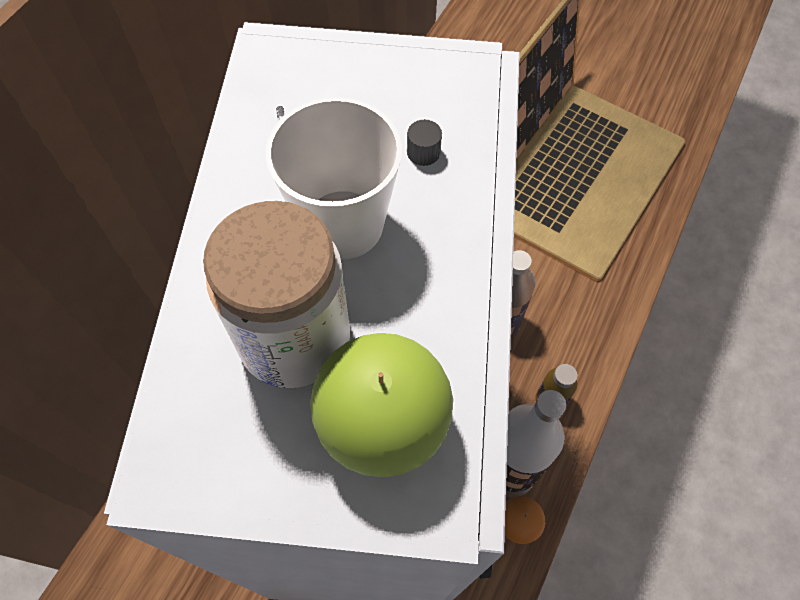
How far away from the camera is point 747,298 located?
2.066 m

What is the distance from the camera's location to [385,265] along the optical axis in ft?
1.573

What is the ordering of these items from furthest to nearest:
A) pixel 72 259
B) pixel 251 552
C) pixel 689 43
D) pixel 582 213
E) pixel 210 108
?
pixel 689 43 > pixel 210 108 > pixel 582 213 > pixel 72 259 > pixel 251 552

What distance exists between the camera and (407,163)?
1.699 ft

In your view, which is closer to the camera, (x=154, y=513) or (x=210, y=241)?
(x=210, y=241)

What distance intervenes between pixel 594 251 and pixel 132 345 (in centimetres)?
88.5

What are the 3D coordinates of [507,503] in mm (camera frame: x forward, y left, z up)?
(947, -144, -272)

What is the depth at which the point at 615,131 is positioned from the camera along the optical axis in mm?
1270

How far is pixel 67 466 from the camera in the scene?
135.2cm

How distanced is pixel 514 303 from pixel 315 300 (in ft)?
2.150

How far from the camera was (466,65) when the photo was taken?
0.561 metres

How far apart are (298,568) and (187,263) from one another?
9.27 inches

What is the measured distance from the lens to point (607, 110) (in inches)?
50.85

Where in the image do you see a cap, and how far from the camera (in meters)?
[424,142], 0.499 meters

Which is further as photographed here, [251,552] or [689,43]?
[689,43]

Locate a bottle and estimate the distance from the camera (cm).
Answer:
(533, 441), 79.8 cm

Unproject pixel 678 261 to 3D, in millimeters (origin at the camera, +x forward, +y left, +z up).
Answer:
(2119, -833, 115)

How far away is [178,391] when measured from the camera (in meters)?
0.438

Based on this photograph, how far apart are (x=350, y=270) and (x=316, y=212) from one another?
0.240 feet
